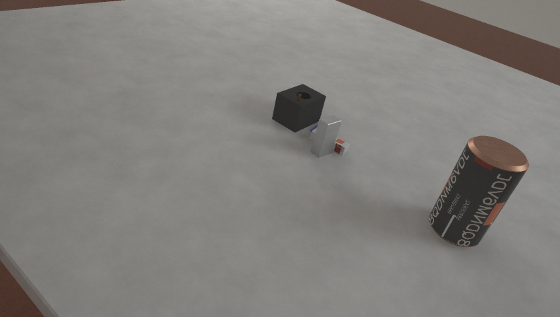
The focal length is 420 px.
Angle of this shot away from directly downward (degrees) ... 56 degrees
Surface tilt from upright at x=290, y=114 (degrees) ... 0 degrees
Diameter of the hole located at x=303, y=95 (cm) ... 2.4 cm
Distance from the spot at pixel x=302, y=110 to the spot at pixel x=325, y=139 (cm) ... 7.1 cm
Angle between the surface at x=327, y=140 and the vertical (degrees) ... 0 degrees
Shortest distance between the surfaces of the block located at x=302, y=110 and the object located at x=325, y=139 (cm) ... 5.1 cm
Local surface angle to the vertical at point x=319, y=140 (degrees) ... 1 degree
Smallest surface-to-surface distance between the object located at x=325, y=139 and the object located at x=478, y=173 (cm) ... 16.2 cm
